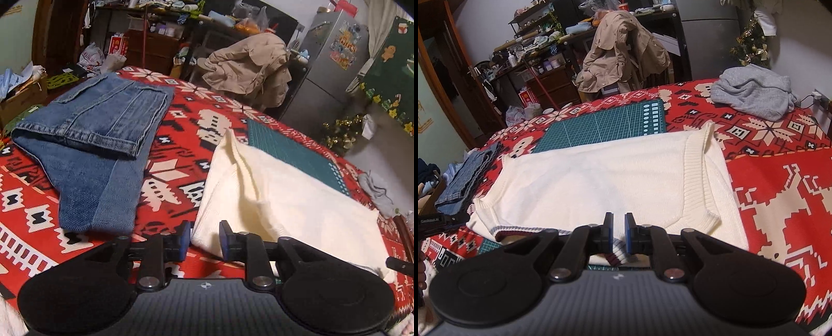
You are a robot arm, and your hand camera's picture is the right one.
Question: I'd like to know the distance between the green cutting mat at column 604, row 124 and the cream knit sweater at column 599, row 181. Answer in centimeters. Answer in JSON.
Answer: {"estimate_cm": 18.6}

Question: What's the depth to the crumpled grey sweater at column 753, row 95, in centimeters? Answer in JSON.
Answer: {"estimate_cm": 29.6}

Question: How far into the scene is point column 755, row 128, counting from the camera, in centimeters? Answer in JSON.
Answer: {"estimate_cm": 26.8}

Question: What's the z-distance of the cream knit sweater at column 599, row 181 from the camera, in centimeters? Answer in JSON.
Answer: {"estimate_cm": 25.8}

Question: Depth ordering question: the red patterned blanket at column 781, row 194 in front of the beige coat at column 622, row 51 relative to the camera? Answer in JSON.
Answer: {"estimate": true}

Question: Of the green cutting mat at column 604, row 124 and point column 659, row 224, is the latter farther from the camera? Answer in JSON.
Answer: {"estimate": false}

